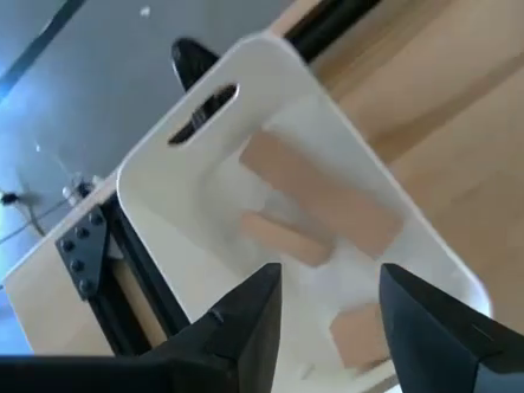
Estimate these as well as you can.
<question>Gripper aimed at the plain wood block @ <366, 223>, within 1 inch?</question>
<answer>no</answer>
<question>How far ahead along the tool axis is the plain wood block @ <366, 223> from the TCP in inches?</question>
<answer>That'd be 5.8 inches.</answer>
